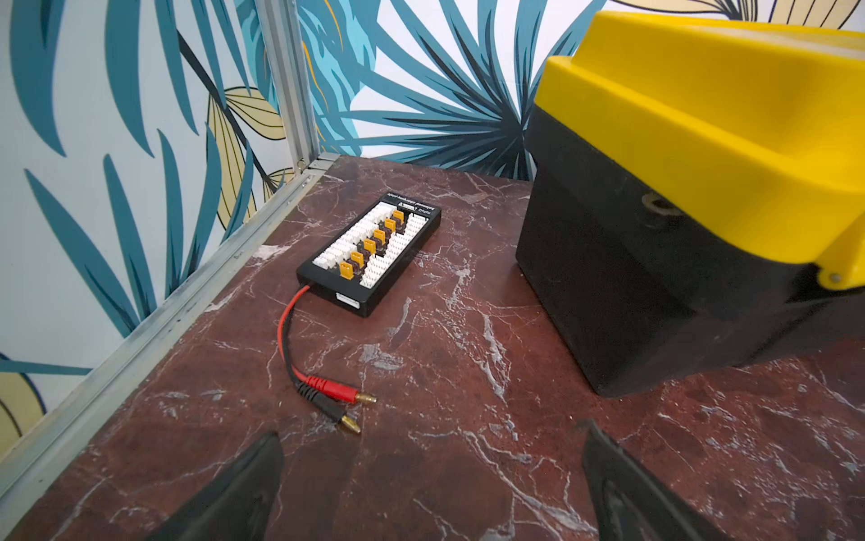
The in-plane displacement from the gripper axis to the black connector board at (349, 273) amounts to 6.6 centimeters left and 2.5 centimeters down.
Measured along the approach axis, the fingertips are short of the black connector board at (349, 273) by 15.5 centimeters.
